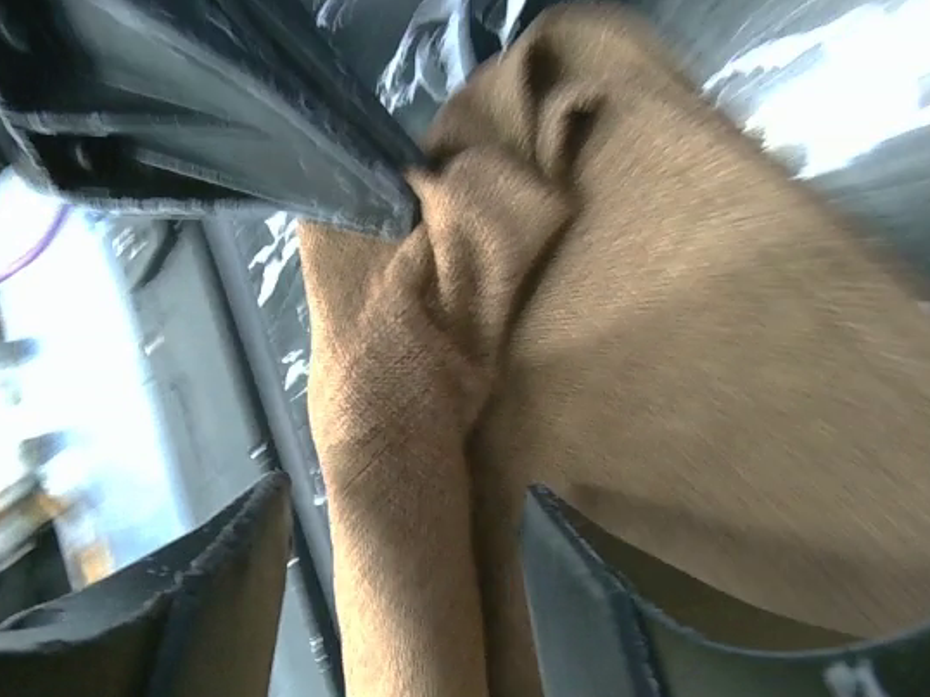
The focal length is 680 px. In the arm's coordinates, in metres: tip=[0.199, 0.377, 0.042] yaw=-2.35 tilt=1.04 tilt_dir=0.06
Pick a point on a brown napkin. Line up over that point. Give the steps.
Brown napkin: at (624, 319)
Spot straight below the gripper: (398, 493)
Error right in the image ≈ 0.031 m
Error up in the image ≈ 0.038 m
Image right, in the arm's axes = (cos(yaw), sin(yaw)) = (cos(-2.35), sin(-2.35)) = (-0.703, -0.711)
Image up, in the arm's axes = (-sin(yaw), cos(yaw)) = (0.711, -0.703)
Move = error right × image right + error up × image up = 0.031 × (-0.703, -0.711) + 0.038 × (0.711, -0.703) = (0.005, -0.049) m
New position = tip + move = (0.199, 0.377) + (0.005, -0.049) = (0.204, 0.328) m
Length of the move = √(0.005² + (-0.049)²) = 0.049 m
Lined up to begin with (within 0.02 m)? 0.049 ≥ 0.02, so no
